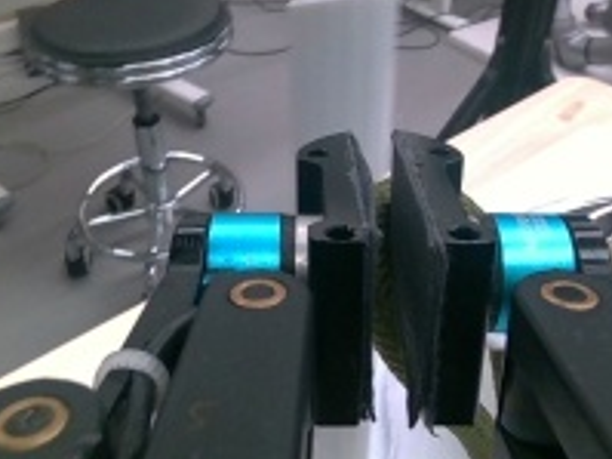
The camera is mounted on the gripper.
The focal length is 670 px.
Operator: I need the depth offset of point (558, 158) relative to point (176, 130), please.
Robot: -1.19 m
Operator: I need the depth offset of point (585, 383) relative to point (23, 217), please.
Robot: -1.39 m
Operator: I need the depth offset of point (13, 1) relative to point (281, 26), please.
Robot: -0.61 m
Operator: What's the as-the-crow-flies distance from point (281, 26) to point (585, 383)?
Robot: 2.26 m
